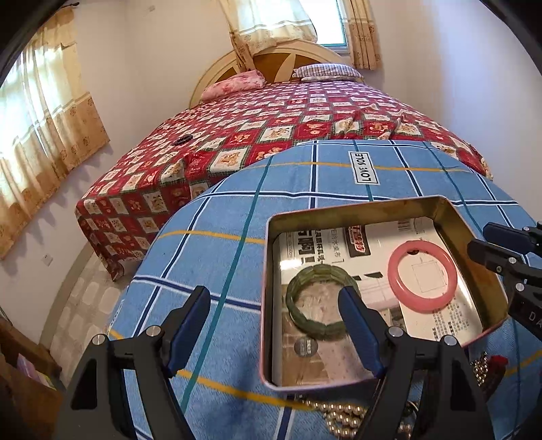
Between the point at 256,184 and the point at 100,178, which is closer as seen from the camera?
the point at 256,184

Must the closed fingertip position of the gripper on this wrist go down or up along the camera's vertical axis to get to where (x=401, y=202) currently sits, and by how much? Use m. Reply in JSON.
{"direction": "up", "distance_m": 0.066}

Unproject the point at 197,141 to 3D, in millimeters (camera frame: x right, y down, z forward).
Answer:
(-250, -303, 609)

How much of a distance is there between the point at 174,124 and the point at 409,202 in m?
1.422

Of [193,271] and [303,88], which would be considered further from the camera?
[303,88]

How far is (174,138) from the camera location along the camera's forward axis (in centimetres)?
78.8

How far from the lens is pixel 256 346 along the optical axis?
15.5 centimetres

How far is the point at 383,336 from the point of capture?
0.066m

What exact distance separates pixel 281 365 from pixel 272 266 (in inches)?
3.70

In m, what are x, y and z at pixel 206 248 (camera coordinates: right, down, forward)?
(-0.078, 0.018, 0.236)

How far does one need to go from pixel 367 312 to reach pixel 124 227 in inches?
34.10

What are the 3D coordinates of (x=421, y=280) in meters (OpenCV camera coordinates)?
(0.144, 0.046, 0.160)

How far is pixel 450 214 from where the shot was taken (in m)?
0.163

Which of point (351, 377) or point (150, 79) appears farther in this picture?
point (150, 79)

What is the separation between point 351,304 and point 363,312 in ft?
0.036

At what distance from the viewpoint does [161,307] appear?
18.3 cm

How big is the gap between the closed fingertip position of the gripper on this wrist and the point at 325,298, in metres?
0.069

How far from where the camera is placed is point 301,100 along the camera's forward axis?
32.17 inches

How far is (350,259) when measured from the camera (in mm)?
197

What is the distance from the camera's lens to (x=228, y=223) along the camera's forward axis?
259 millimetres

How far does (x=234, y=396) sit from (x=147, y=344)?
0.343 ft

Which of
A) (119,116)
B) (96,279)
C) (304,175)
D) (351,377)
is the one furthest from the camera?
(119,116)

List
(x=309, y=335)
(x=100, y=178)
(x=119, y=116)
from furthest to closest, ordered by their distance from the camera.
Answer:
1. (x=119, y=116)
2. (x=100, y=178)
3. (x=309, y=335)

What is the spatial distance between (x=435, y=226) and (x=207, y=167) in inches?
18.29

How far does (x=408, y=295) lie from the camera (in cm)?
15.0

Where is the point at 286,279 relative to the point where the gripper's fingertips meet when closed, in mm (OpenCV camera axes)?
(13, 9, 64)

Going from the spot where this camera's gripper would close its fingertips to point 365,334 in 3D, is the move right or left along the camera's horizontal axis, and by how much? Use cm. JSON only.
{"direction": "right", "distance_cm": 3.8}
